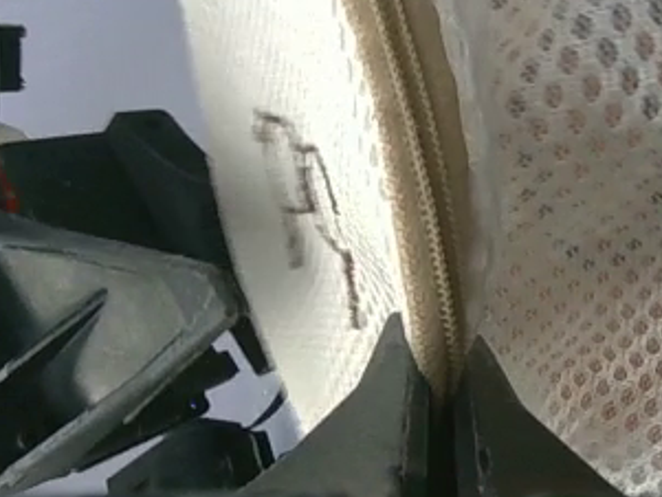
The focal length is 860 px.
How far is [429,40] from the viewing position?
10.2 centimetres

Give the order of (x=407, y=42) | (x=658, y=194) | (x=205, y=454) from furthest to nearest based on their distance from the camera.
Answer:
1. (x=205, y=454)
2. (x=658, y=194)
3. (x=407, y=42)

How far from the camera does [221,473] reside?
0.439 metres

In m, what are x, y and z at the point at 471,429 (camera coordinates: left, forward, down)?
(-0.016, 0.098, 0.021)

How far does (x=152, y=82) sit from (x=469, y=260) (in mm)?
606

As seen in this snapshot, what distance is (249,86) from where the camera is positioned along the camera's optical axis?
0.633 ft

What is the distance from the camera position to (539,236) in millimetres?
125

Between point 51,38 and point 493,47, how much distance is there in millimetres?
587

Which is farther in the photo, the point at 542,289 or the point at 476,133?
the point at 542,289

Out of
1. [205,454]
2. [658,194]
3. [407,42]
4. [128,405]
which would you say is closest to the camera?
[407,42]

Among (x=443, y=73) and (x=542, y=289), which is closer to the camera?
(x=443, y=73)

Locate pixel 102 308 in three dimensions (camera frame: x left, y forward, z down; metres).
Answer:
(0.052, 0.207, 0.014)

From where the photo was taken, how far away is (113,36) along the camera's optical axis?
2.160 ft

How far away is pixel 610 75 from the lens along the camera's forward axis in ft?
0.380

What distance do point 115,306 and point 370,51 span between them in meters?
0.121

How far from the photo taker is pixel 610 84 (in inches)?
4.56

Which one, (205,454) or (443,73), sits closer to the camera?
(443,73)

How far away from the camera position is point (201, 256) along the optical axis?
27.2 centimetres

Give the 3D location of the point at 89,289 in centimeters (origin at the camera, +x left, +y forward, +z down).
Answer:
(5.5, 20.9, 0.9)

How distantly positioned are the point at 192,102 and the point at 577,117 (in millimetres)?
600

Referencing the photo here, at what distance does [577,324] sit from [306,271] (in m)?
0.075

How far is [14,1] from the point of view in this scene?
62.9 centimetres

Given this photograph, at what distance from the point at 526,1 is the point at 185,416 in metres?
0.186
